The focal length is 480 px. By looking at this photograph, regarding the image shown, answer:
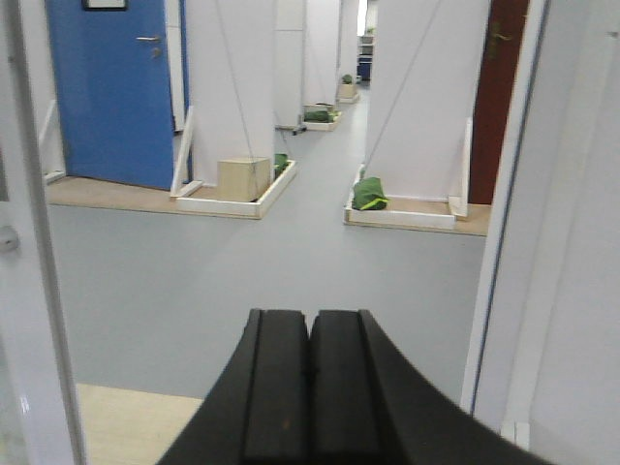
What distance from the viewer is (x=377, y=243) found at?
2.56m

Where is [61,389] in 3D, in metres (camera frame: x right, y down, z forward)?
(-0.339, 0.239, 0.669)

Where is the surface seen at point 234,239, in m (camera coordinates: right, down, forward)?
(-0.389, 0.122, 2.564)

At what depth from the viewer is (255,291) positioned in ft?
6.70

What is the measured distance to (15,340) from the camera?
66.8 cm

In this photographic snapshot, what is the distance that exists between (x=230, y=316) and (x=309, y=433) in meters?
1.84

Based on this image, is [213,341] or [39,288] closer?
[39,288]

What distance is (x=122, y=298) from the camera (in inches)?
77.91

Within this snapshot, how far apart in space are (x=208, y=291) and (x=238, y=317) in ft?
0.84

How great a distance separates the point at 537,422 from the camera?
56.1 centimetres

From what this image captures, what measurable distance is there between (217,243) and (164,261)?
0.977ft

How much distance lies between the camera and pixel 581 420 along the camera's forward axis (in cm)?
54.9

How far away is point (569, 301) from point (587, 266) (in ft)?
0.14

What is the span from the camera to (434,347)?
5.594ft

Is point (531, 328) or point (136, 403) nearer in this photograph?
point (531, 328)

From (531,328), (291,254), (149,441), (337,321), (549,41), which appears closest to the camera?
(337,321)

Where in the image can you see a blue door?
[111, 86]

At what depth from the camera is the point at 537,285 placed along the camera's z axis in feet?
1.66
